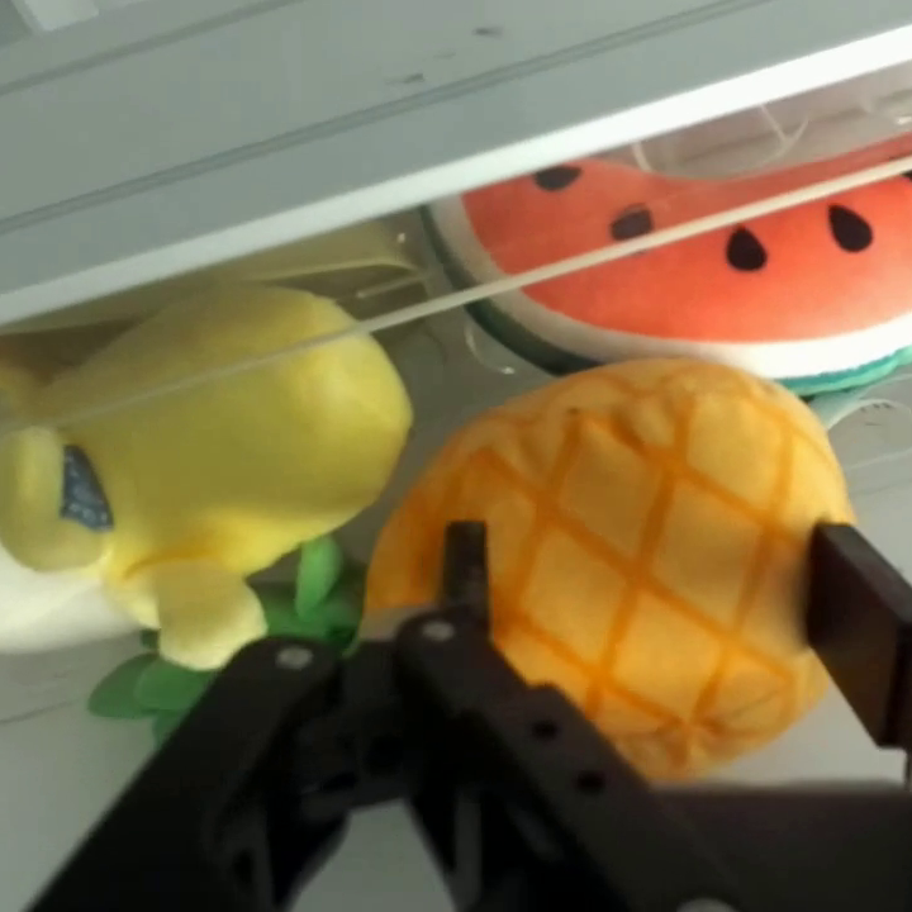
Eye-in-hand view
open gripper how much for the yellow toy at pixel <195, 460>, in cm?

5.7 cm

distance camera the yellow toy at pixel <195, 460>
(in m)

0.172 m

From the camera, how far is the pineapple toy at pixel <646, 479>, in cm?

16.1 cm

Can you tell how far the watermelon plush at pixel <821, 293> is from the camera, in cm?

17.6 cm

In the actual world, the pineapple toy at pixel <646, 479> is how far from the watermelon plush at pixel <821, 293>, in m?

0.052 m

